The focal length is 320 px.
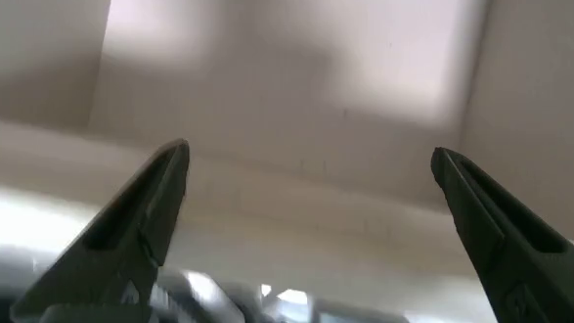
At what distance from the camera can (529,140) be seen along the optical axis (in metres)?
0.201

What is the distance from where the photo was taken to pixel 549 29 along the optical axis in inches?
8.08

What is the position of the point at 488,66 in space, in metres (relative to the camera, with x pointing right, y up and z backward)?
(0.164, 0.078, -0.258)

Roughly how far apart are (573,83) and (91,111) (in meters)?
0.338

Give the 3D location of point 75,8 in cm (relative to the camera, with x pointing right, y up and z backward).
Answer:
(-14.7, 10.7, -22.1)

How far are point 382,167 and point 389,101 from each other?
0.059 m

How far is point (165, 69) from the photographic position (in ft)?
0.875

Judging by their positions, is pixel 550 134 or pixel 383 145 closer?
pixel 550 134

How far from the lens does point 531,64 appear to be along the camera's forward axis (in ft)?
0.702

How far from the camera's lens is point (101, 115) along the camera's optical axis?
271 mm

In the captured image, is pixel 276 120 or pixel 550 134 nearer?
pixel 550 134

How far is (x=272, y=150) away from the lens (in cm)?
28.1

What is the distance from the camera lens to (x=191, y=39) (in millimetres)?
263

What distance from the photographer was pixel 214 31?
0.861ft

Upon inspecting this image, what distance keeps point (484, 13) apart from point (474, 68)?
4.7 cm

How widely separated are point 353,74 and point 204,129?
0.136 m

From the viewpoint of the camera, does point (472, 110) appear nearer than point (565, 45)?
No

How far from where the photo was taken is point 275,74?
270mm

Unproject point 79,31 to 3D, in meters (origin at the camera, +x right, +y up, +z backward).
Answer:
(-0.150, 0.094, -0.230)

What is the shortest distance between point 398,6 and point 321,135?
125 millimetres

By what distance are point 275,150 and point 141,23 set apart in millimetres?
151
